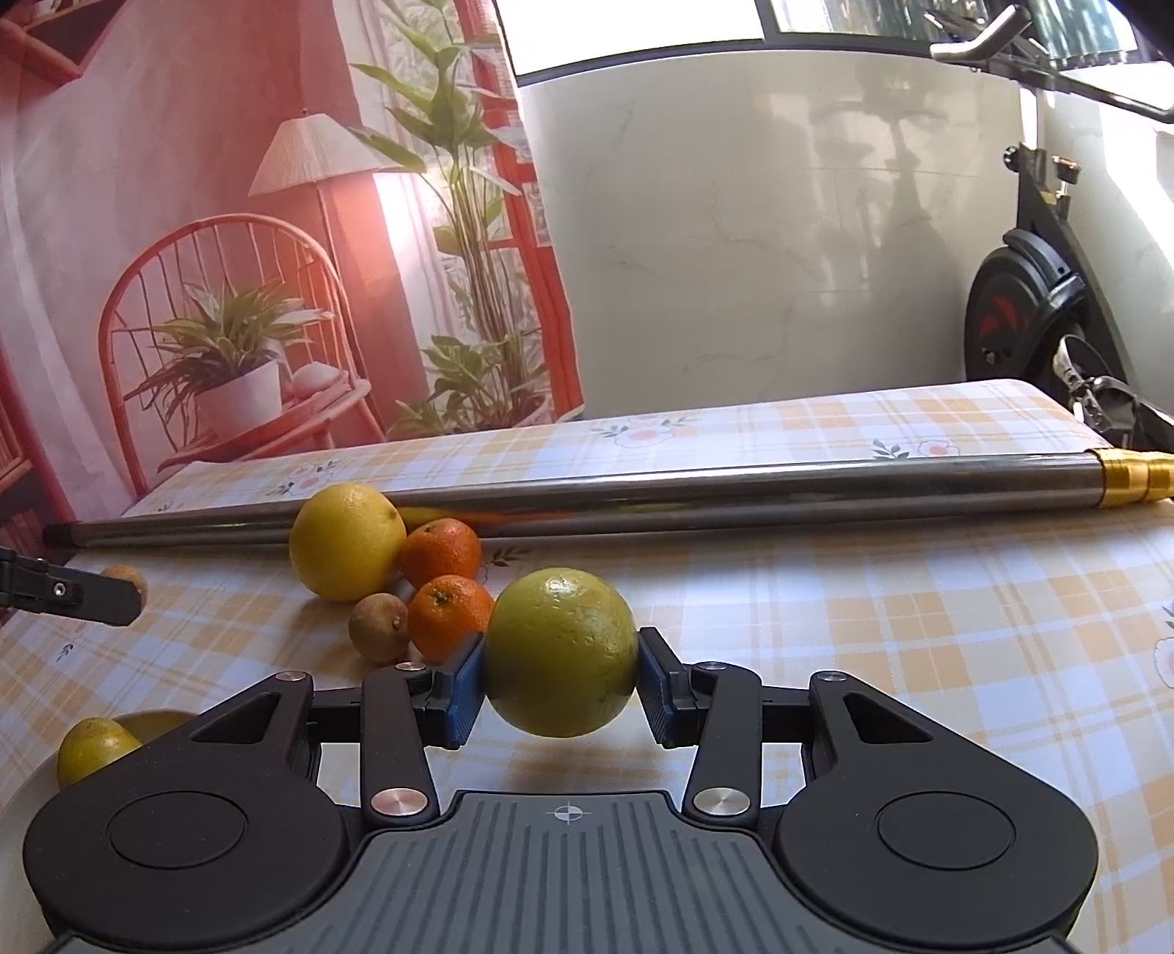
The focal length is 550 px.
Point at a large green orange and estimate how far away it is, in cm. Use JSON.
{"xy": [562, 652], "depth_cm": 11.8}
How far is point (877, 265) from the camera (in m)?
1.053
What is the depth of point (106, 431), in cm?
56.2
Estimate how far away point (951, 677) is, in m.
0.145
